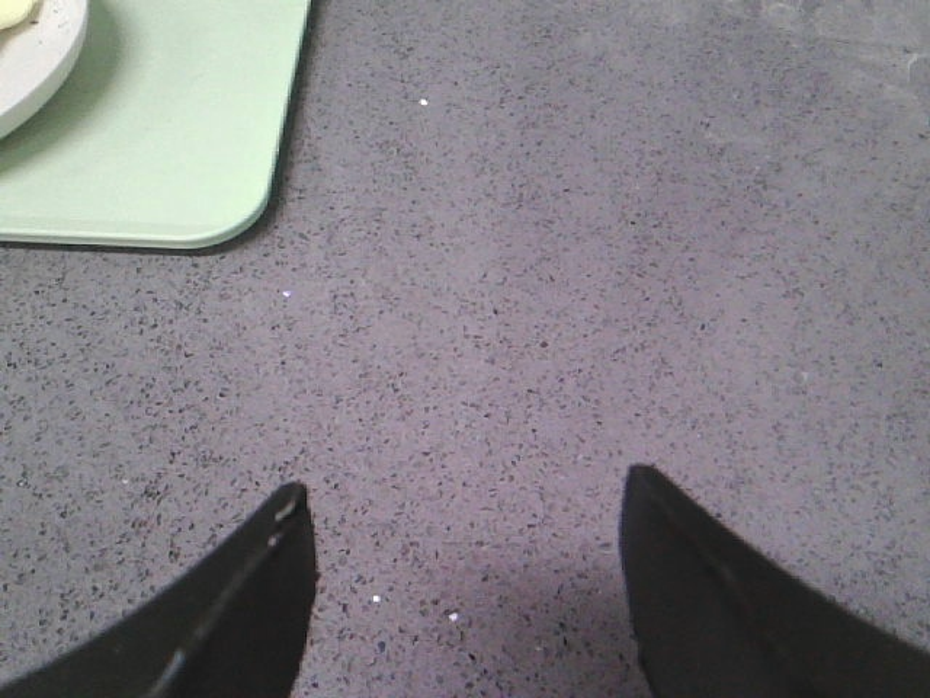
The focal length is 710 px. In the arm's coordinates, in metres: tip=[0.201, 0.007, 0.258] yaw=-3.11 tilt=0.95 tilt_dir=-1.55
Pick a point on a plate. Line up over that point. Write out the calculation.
Plate: pixel (39, 50)
Going straight down, the gripper lands at: (475, 677)
Error right in the image ≈ -0.223 m
Error up in the image ≈ 0.296 m
Image right, in the arm's axes = (cos(yaw), sin(yaw)) = (cos(-3.11), sin(-3.11)) = (-1.000, -0.032)
Image up, in the arm's axes = (-sin(yaw), cos(yaw)) = (0.032, -1.000)
Move = error right × image right + error up × image up = -0.223 × (-1.000, -0.032) + 0.296 × (0.032, -1.000) = (0.232, -0.289) m
Goal = tip + move = (0.201, 0.007) + (0.232, -0.289) = (0.433, -0.282) m
Length of the move = √(0.232² + (-0.289)²) = 0.371 m
Lined up before moving (within 0.02 m)? 0.371 ≥ 0.02, so no
